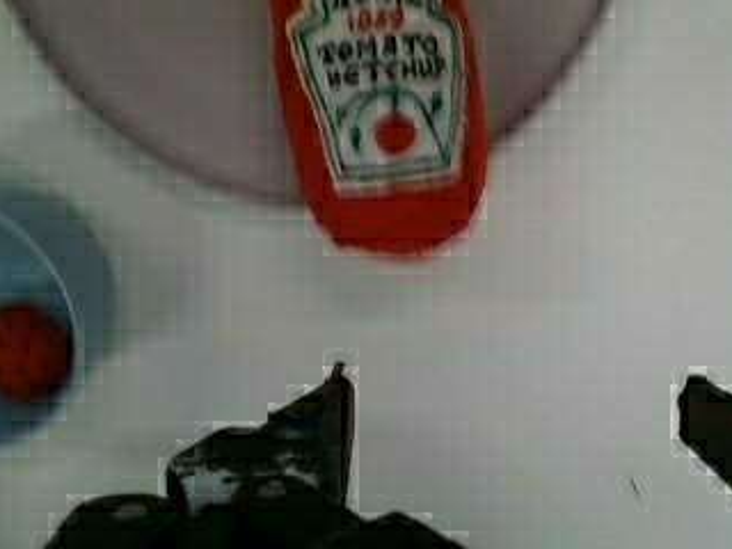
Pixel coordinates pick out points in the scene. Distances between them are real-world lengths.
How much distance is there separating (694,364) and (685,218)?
61mm

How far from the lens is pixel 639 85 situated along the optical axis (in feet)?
0.992

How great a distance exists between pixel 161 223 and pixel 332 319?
8.3 cm

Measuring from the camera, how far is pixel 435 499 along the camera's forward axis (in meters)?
0.272

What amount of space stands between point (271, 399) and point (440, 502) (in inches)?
3.05

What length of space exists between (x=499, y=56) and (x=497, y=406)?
14.5 centimetres

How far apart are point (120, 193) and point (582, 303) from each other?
7.78 inches

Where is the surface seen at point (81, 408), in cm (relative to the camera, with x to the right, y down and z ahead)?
(-11.6, 5.5, 29.1)

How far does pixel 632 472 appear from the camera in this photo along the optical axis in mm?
274

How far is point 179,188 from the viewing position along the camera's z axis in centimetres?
30.1

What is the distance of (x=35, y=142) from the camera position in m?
0.301

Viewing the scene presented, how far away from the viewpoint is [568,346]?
11.16 inches

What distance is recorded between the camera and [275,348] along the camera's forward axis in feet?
0.938

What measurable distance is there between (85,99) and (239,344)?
119 mm

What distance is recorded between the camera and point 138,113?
29.3 centimetres

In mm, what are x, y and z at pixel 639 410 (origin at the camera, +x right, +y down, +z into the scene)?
(108, 54, 278)

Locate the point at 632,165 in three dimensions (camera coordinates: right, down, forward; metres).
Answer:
(0.113, -0.046, 0.299)

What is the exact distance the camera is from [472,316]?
0.286 meters
